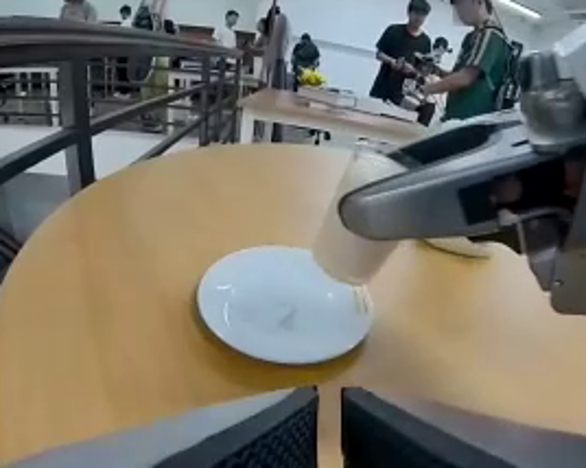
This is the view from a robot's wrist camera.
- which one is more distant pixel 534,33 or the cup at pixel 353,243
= pixel 534,33
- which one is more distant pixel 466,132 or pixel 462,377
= pixel 462,377
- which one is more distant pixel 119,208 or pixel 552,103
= pixel 119,208
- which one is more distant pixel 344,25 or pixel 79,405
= pixel 344,25
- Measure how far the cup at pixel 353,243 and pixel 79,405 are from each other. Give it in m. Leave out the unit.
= 0.197
